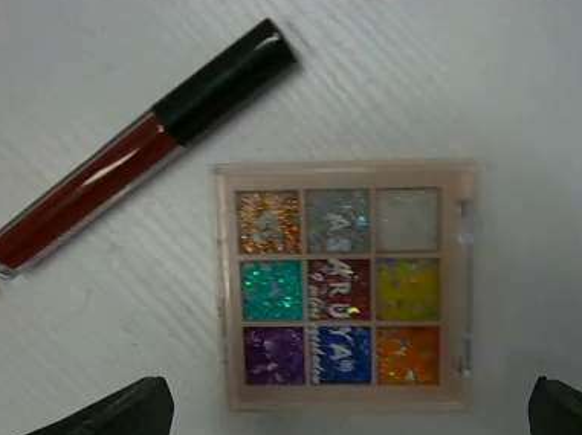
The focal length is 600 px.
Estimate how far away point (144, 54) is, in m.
0.163
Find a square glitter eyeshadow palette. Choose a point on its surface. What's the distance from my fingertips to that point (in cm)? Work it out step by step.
Where the fingertips would meet: at (346, 388), depth ≈ 14.9 cm
Square glitter eyeshadow palette: at (345, 257), depth ≈ 17.0 cm
Forward = object depth - fingertip depth = 17.0 - 14.9 = 2.1 cm
Right of the fingertips ≈ 0.0 cm
Down from the fingertips ≈ -3.4 cm
Straight-line distance = √(forward² + right² + down²) = √(2.1² + 0.0² + (-3.4)²) = 4.0 cm
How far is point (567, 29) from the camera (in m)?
0.155
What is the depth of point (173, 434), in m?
0.187
